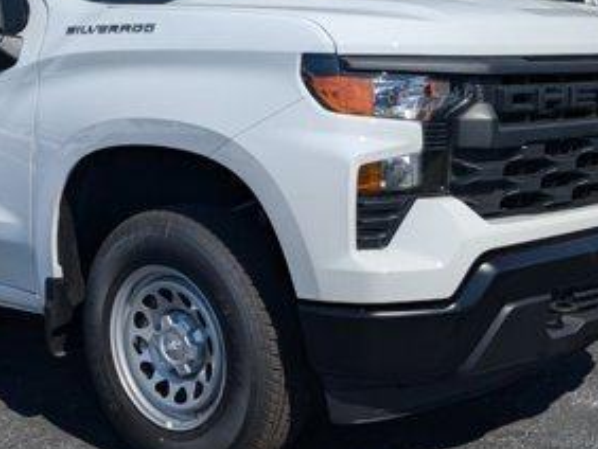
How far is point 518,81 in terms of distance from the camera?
345 centimetres

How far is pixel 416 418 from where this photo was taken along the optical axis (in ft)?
14.5

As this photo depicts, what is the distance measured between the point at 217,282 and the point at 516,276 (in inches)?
33.6

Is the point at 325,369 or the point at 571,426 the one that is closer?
the point at 325,369

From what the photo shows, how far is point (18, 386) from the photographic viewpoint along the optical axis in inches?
191

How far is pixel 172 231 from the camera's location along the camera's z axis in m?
3.59

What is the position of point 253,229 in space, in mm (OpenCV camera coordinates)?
(-139, 16, 3549)

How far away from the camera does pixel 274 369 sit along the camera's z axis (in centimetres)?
347

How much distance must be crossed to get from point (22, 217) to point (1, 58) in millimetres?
564

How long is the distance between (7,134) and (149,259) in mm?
766

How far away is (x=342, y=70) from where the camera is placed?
321cm

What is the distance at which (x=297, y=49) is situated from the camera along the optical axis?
3250 mm

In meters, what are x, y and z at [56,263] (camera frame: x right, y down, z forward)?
(-0.83, 0.14, 3.94)

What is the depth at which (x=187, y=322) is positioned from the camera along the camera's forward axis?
371 centimetres

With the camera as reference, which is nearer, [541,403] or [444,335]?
[444,335]

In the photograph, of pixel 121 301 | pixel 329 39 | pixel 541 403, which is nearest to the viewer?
pixel 329 39

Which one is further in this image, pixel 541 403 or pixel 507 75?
pixel 541 403

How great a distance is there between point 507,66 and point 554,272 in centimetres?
60

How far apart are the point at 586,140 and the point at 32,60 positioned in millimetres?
1828

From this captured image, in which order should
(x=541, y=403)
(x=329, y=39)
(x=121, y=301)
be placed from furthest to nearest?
(x=541, y=403)
(x=121, y=301)
(x=329, y=39)

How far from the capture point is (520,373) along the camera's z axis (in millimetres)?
3657

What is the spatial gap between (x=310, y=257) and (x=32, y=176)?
1181 mm

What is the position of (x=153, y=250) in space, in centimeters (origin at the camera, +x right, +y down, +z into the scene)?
(-45, 8, 364)
